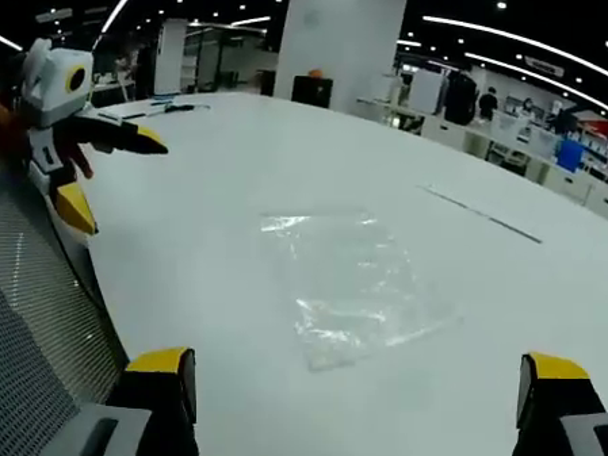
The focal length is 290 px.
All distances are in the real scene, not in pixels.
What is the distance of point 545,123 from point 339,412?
5823mm

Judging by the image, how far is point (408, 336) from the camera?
240mm

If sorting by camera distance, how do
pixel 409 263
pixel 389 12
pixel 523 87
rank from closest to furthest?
pixel 409 263
pixel 389 12
pixel 523 87

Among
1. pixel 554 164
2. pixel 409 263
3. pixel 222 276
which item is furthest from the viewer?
pixel 554 164

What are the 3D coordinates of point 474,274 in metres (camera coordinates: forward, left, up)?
(0.331, -0.226, -0.065)

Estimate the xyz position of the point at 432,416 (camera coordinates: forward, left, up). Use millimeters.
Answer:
(168, -90, -147)

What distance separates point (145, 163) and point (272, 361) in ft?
1.623

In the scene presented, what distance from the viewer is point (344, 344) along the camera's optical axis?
9.05 inches

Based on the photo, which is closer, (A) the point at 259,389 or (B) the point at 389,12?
(A) the point at 259,389

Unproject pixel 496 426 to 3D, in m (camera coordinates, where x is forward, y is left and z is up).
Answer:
(0.149, -0.142, -0.166)

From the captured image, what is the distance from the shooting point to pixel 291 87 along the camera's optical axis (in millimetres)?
2593

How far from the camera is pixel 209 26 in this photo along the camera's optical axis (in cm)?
462.8

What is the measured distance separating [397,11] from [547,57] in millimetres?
3424

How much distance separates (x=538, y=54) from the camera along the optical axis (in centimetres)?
304.9

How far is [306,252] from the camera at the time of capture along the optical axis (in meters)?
0.340

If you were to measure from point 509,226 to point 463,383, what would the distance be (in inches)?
16.71

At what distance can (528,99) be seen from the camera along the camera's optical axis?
373.0 centimetres

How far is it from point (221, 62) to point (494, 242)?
5.990 metres

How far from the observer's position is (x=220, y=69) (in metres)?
4.987

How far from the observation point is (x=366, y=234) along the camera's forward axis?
0.390m

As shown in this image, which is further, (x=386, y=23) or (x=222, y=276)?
(x=386, y=23)

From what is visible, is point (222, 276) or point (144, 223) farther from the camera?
point (144, 223)

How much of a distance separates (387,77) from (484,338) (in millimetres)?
2594
